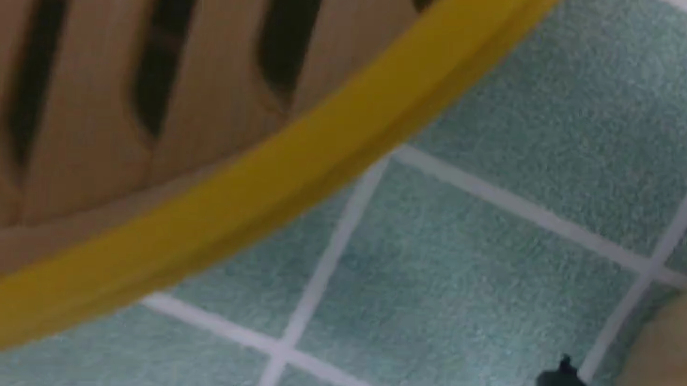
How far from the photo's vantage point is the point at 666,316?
13.1 cm

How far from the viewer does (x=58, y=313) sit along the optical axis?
0.251 ft

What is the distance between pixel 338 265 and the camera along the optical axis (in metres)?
0.14

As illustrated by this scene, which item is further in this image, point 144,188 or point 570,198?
point 570,198

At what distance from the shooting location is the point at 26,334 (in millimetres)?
77

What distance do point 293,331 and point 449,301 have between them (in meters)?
0.03

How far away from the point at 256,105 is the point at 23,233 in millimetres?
33

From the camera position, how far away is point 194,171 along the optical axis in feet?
0.36

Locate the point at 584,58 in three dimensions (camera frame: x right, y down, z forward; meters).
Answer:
(0.037, -0.021, 0.131)

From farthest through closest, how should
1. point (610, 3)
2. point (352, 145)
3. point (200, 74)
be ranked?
point (610, 3) → point (200, 74) → point (352, 145)

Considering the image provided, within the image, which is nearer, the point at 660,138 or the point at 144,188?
the point at 144,188

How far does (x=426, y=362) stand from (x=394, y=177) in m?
0.03

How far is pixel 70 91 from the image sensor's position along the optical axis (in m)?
0.11

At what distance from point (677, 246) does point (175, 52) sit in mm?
83

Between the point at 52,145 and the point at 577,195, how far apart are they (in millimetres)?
78

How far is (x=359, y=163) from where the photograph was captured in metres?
0.07

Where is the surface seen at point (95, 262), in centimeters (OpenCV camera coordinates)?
(-2.1, 0.6, 7.4)

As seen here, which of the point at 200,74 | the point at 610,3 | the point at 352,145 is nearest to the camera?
the point at 352,145

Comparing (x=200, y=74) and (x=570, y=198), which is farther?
(x=570, y=198)

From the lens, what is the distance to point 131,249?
74mm

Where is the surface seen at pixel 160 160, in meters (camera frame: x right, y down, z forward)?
(-0.023, -0.004, 0.110)

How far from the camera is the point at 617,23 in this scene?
0.13 meters

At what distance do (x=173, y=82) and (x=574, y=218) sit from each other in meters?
0.07
